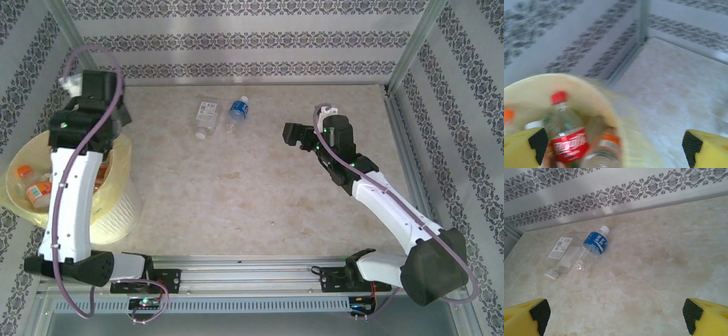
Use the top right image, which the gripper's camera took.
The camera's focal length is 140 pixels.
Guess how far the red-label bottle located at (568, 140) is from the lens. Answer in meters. 0.24 m
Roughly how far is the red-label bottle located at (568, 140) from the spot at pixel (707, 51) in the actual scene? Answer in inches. 23 in
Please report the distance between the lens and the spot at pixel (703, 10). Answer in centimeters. 44 cm
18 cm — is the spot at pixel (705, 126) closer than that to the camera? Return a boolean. false
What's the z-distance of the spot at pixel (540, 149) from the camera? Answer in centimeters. 9 cm
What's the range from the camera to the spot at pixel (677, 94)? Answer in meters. 0.49 m
